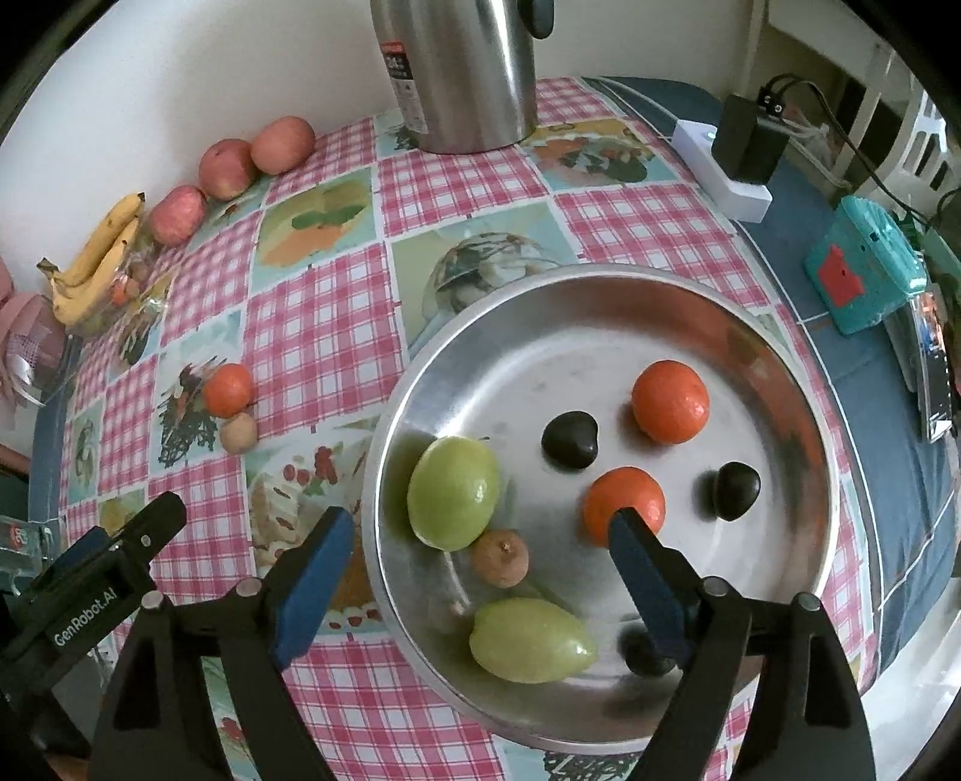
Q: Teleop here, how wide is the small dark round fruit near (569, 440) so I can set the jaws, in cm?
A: 2.6 centimeters.
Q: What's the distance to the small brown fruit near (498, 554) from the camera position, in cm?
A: 14.8 centimeters.
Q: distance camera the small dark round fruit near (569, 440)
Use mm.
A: 162 millimeters.
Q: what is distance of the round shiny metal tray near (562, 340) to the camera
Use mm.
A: 190 millimeters.
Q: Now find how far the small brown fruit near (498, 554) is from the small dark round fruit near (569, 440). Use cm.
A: 5.9 centimeters.
